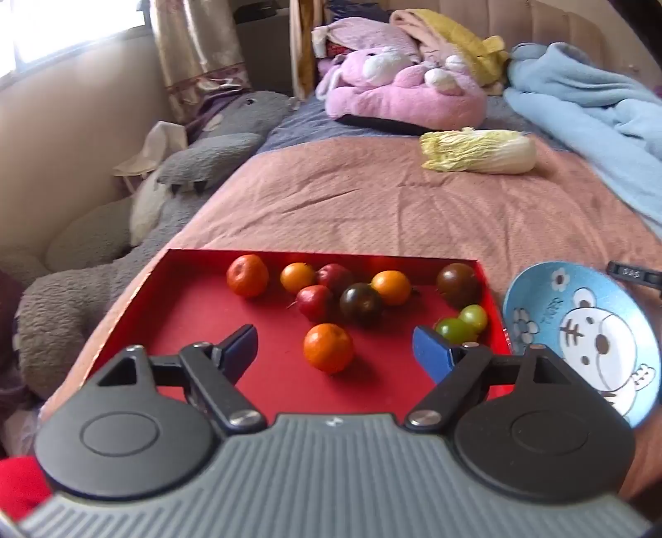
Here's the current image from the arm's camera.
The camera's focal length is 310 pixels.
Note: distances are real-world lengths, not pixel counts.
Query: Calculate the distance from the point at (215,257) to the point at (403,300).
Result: From the point at (215,257) to the point at (403,300) it is 197mm.
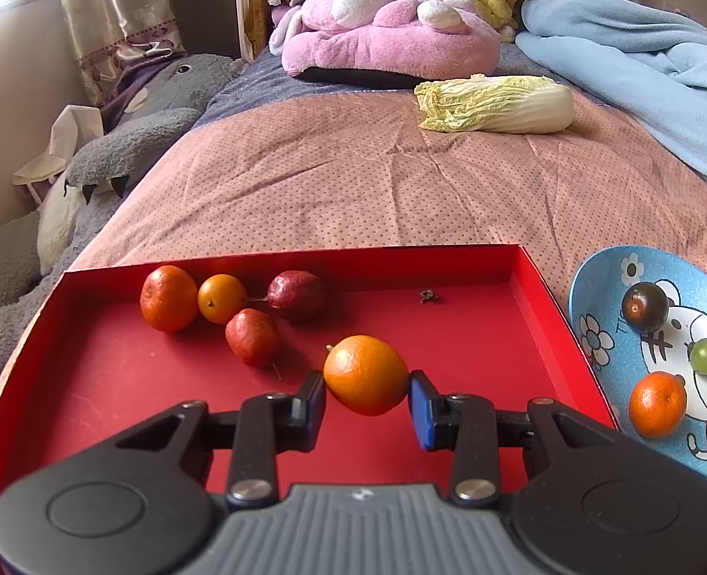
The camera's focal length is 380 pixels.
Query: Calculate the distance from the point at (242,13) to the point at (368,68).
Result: From the point at (242,13) to the point at (368,68) it is 925mm.
